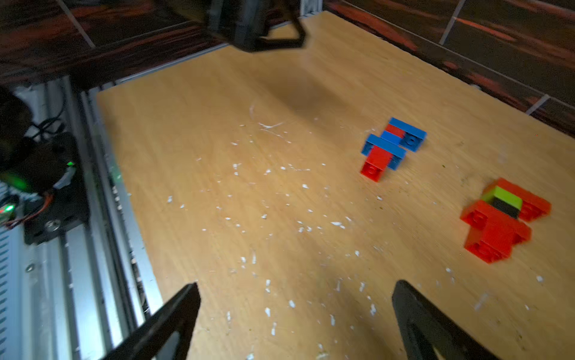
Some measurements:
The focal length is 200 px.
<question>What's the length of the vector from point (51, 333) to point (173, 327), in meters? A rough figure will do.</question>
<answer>0.28</answer>
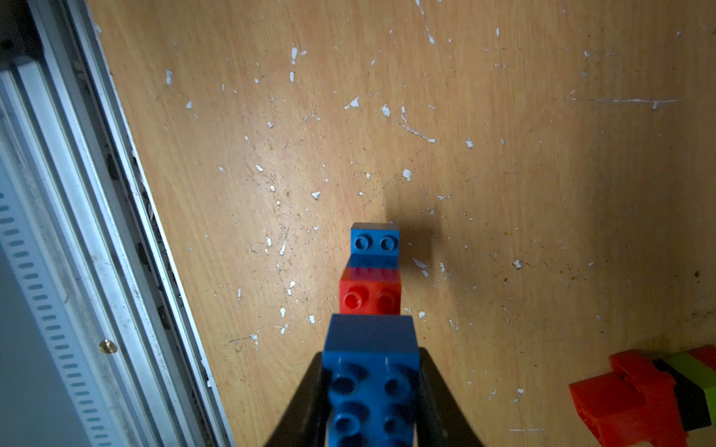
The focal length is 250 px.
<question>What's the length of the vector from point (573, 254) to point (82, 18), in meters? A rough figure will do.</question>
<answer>0.46</answer>
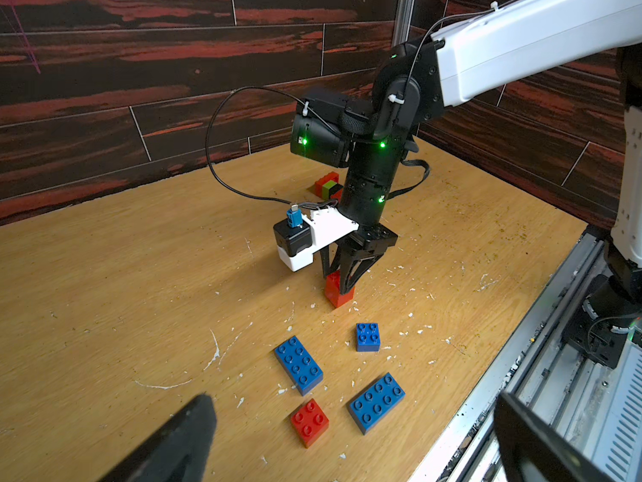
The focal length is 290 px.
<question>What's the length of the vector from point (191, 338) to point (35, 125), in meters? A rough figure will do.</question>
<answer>0.43</answer>
